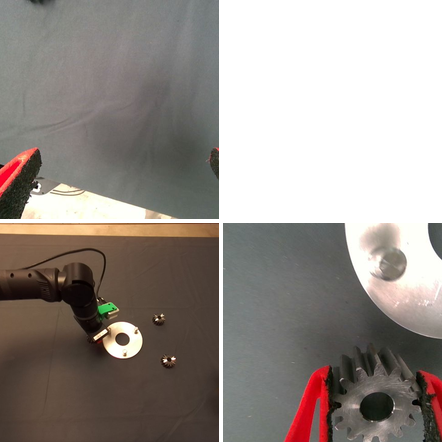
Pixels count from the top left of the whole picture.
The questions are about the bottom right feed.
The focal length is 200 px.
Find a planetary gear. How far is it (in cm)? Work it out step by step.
Position in the image: (376, 406)
Edge pixels: (334, 393), (419, 395)
Apparent span = √((419 − 334)² + (395 − 393)²) = 85 px
Physical span ≈ 3.7 cm
Depth = focal length × physical span ÷ apparent span = 200 × 3.7 ÷ 85 = 8.7 cm
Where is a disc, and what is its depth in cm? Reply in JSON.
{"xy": [428, 288], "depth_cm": 11.6}
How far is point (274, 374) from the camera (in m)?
0.135
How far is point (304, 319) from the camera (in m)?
0.123
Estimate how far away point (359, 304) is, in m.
0.122
